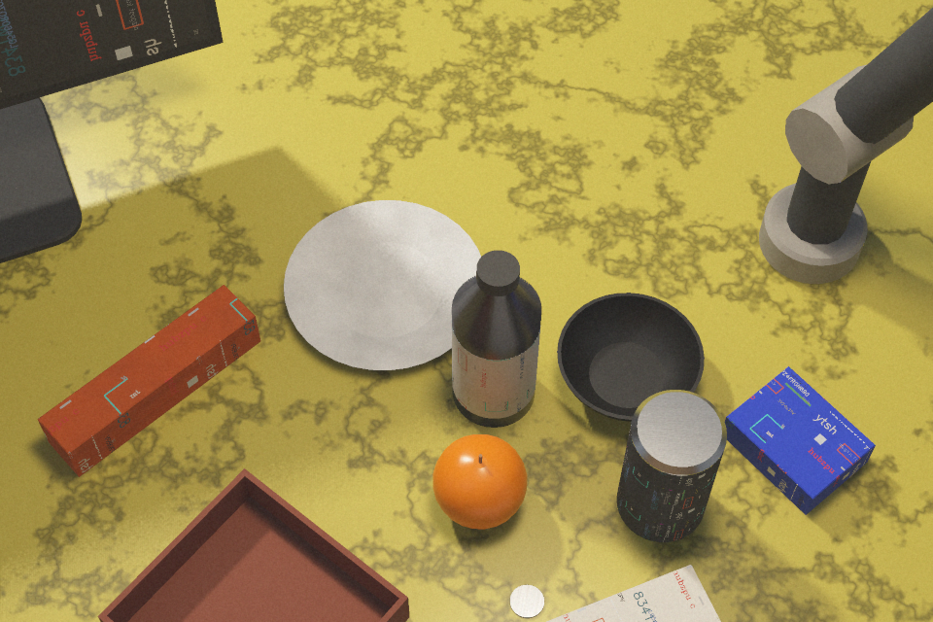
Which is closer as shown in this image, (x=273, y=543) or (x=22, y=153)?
(x=273, y=543)

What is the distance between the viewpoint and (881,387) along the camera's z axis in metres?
1.223

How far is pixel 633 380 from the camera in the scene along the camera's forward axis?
1221mm

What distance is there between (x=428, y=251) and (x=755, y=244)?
272mm

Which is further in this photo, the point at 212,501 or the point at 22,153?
the point at 22,153

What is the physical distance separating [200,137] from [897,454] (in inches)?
25.13

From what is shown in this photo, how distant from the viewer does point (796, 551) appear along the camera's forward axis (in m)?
1.150

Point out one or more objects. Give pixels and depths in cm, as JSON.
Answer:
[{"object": "bottle", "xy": [495, 342], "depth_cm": 109.8}, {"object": "bowl", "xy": [628, 353], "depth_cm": 123.4}]

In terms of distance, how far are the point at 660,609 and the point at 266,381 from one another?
0.355 m

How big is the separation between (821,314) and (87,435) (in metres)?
0.584

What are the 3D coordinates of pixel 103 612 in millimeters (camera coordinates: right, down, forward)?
(-252, 210, 1083)

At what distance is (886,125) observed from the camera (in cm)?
109.8

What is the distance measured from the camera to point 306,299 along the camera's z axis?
1.250 meters

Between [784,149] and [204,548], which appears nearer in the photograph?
[204,548]

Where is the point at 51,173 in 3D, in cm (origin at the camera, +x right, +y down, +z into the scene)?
(-35.1, -11.6, 131.8)

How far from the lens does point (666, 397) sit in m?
1.078

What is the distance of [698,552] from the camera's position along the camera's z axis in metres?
1.149

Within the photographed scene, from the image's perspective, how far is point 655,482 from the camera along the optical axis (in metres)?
1.071
